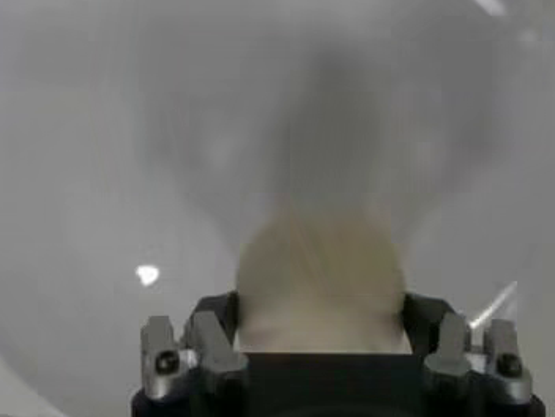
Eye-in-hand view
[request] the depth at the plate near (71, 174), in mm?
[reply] approx. 269 mm
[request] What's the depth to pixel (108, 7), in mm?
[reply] approx. 259 mm
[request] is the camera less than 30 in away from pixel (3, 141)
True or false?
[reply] true
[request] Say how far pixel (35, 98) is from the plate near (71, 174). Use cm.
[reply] approx. 4.2 cm
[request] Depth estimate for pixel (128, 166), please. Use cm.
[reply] approx. 27.2 cm
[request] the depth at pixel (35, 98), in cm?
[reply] approx. 26.3 cm
